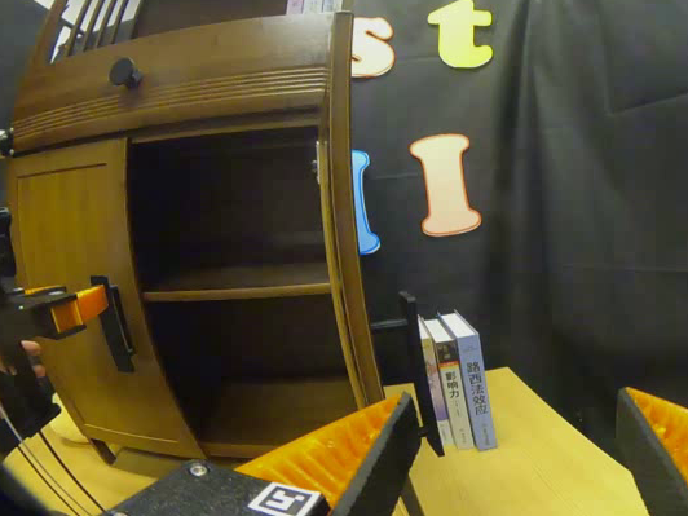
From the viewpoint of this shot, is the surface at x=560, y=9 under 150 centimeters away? Yep.
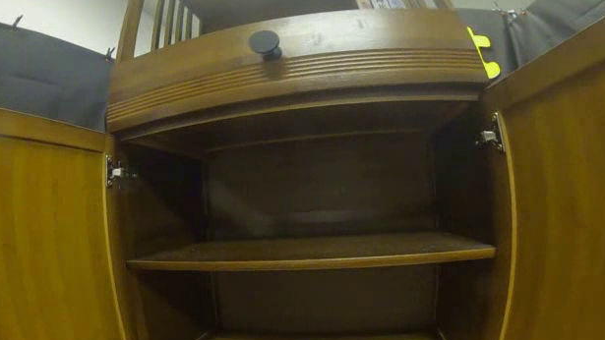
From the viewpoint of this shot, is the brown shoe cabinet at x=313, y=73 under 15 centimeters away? Nope.
